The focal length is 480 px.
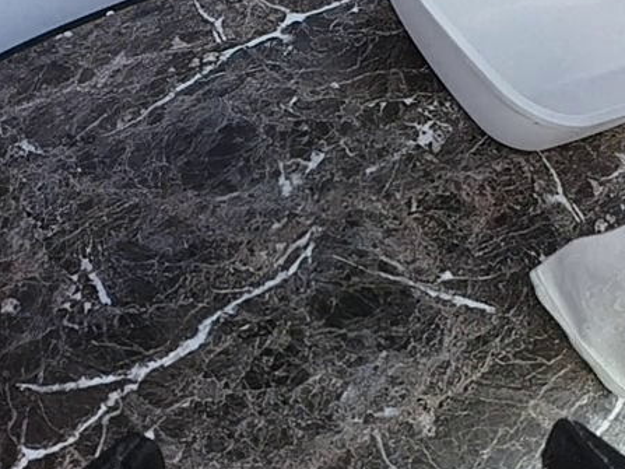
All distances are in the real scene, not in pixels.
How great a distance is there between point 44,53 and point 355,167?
0.30 metres

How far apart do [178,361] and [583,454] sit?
0.842 feet

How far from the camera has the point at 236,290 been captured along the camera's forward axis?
1.011 ft

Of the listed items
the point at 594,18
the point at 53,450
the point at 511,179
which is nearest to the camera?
the point at 53,450

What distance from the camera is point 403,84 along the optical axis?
0.38 meters

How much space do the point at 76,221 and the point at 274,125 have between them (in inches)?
6.48

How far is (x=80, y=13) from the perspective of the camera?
40.9 cm

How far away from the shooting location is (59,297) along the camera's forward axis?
29.9 centimetres

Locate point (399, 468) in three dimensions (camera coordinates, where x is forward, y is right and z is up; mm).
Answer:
(270, 51, -145)

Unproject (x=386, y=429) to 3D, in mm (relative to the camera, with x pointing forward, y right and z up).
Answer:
(280, 45, -121)

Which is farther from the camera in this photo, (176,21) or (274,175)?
(176,21)

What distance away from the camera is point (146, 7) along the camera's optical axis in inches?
15.66

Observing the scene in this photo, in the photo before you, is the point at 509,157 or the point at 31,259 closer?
the point at 31,259

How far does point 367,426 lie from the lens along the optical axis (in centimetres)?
28.0

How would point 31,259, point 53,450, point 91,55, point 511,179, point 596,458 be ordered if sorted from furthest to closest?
point 91,55 > point 511,179 > point 31,259 > point 53,450 > point 596,458

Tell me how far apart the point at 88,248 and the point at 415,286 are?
227 mm

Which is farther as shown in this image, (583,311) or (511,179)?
(511,179)

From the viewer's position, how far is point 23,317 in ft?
0.96

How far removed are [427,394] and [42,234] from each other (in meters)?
0.29

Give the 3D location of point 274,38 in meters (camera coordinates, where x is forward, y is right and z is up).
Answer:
(0.387, -0.034, 0.167)

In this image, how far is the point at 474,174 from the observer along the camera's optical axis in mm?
347

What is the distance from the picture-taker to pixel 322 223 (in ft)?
1.08

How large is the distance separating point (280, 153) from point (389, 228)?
96mm
